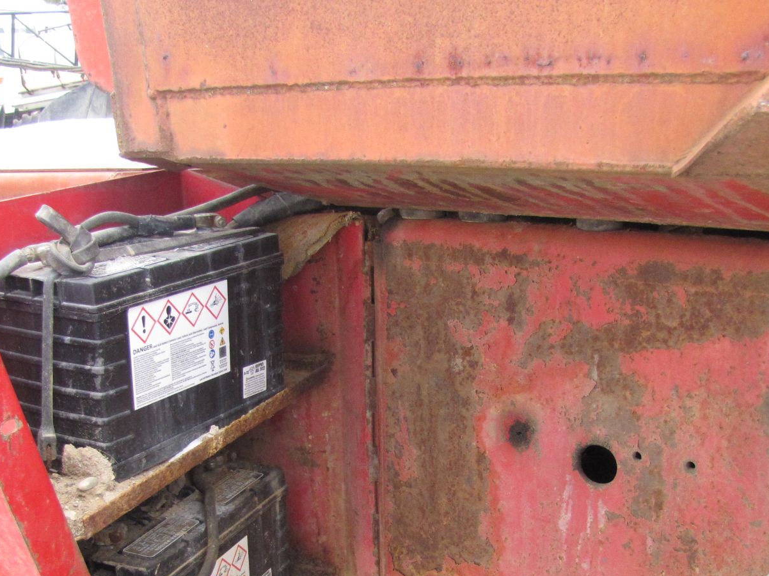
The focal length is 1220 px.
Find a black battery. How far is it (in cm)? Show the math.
Pixel: (149, 342)
Edges: (11, 377), (279, 308)
Span in pixels = √((279 - 11)² + (377 - 308)²) = 277 px
Real span ≈ 29.5 cm
Distance = focal length × real span / span in pixels = 1220 × 29.5 / 277 = 129.9 cm
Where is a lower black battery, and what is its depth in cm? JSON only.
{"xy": [176, 560], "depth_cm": 140.3}
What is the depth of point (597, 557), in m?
1.358
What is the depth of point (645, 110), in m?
0.996
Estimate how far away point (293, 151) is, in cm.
118.9
